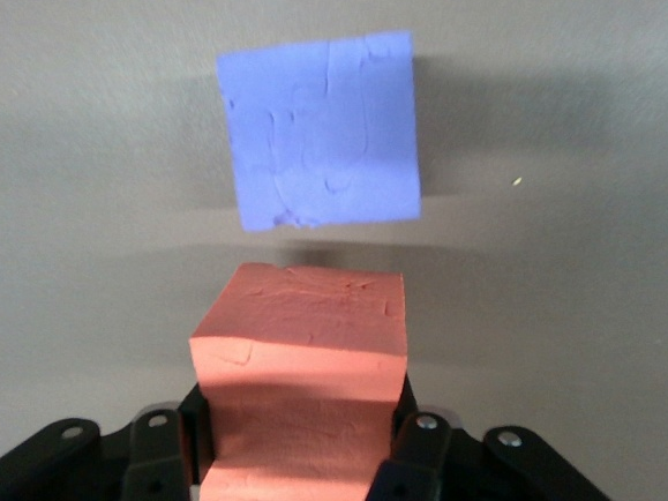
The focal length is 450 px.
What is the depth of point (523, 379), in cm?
22.8
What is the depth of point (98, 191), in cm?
21.3
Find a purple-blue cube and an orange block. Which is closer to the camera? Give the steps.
Purple-blue cube: pixel (321, 111), depth ≈ 14.1 cm
Orange block: pixel (300, 345), depth ≈ 12.0 cm
Compare the depths: 12.0 < 14.1
Answer: orange block
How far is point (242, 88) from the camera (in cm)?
14.0
